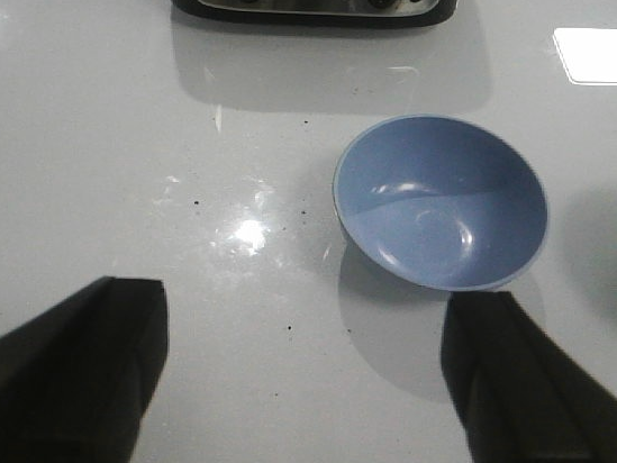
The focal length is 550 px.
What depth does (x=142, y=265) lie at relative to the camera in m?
0.371

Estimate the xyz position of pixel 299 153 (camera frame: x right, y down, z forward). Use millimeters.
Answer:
(-7, -61, 428)

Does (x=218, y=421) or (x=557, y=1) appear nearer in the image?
(x=218, y=421)

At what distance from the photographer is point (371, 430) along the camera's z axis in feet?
1.060

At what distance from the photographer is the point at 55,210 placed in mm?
391

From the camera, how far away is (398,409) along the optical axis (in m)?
0.330

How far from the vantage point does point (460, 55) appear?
0.496 meters

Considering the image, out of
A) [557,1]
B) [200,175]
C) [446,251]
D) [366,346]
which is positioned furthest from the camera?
[557,1]

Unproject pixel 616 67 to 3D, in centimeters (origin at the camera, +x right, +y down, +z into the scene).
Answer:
(27.9, -14.8, 49.3)

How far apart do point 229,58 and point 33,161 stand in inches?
7.14

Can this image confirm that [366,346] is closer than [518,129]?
Yes

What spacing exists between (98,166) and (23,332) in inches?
13.75

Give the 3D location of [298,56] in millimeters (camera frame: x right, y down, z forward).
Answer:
(-9, -157, 486)

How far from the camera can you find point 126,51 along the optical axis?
48.1cm

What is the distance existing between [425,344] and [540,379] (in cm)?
27.4

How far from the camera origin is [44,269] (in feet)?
1.205

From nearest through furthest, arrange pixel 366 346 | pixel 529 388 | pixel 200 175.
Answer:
pixel 529 388 < pixel 366 346 < pixel 200 175

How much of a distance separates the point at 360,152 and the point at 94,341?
29.7 cm

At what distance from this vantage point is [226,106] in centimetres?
45.1

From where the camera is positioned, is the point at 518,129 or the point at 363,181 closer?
the point at 363,181

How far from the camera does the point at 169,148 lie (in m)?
0.425

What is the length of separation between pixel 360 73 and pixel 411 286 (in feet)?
0.766

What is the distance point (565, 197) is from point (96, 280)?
13.19 inches
